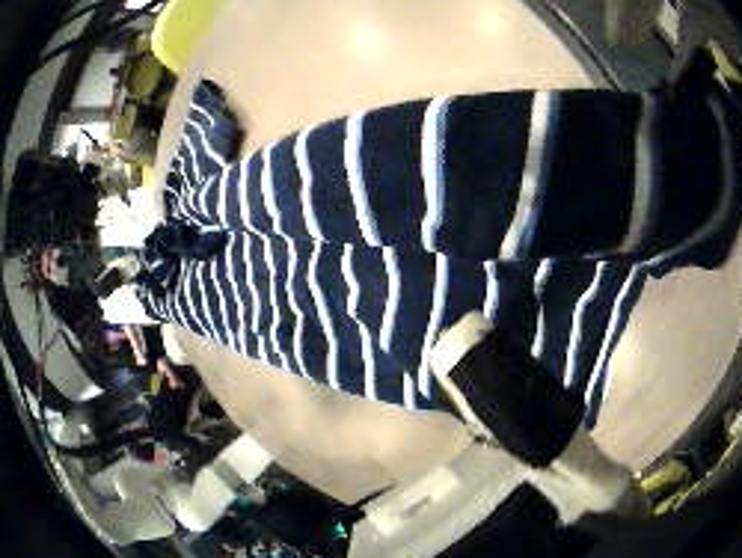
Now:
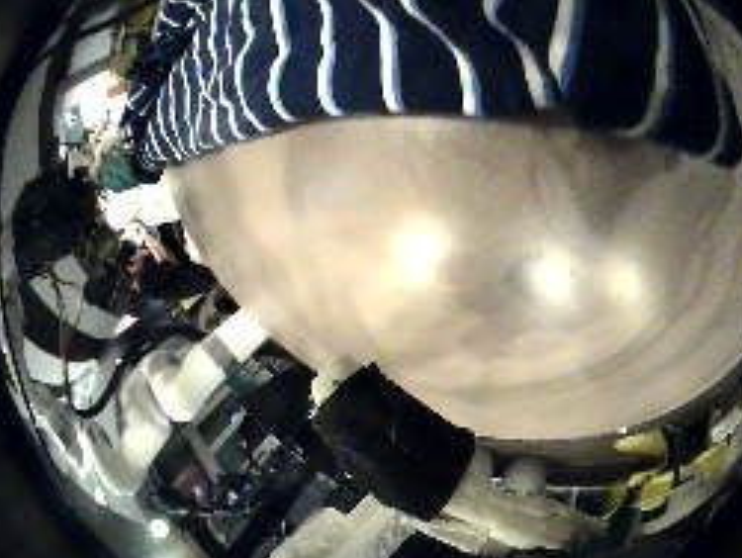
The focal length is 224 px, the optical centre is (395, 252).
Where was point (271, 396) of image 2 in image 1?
[282, 511]
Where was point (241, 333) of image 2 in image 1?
[247, 457]
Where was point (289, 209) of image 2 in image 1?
[330, 411]
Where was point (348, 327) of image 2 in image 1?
[372, 476]
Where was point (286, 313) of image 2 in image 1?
[310, 459]
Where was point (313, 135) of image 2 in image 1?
hidden
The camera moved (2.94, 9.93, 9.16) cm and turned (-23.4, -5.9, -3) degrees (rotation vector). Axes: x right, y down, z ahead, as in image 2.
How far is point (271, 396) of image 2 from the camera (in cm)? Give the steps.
Same point in image 1: (282, 511)
Lens distortion: too large to triangulate
Depth ~ 42.8 cm
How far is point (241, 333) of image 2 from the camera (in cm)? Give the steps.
Same point in image 1: (247, 457)
Lens distortion: too large to triangulate
Depth ~ 40.5 cm
